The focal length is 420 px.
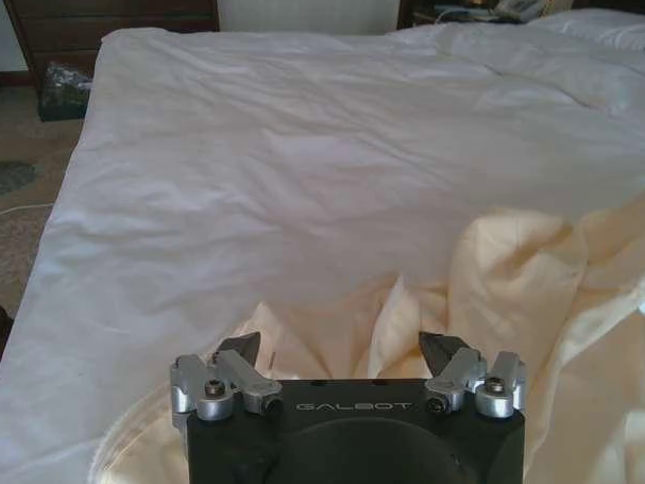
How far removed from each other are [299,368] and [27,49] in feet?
9.890

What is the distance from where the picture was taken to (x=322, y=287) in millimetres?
425

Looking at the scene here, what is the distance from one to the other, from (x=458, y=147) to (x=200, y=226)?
18.46 inches

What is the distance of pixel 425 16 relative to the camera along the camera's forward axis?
2329 mm

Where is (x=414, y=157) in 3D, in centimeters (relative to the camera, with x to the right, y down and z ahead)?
(15.0, -13.6, 68.2)

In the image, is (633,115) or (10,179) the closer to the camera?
(633,115)

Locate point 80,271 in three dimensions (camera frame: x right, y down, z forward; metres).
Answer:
(-0.245, 0.030, 0.418)

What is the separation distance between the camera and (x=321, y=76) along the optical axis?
1072mm

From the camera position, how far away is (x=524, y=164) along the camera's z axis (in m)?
0.691

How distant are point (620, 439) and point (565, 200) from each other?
394mm

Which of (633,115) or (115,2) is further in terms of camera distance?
(115,2)

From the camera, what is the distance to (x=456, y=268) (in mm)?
417

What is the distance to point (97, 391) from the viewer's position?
0.306 meters

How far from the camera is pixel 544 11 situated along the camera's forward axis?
2165 mm

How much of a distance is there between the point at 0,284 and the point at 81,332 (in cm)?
124.1

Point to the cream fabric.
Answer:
(550,295)

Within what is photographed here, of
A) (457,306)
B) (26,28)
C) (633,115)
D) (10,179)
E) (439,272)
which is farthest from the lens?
(26,28)

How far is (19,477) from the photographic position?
256mm
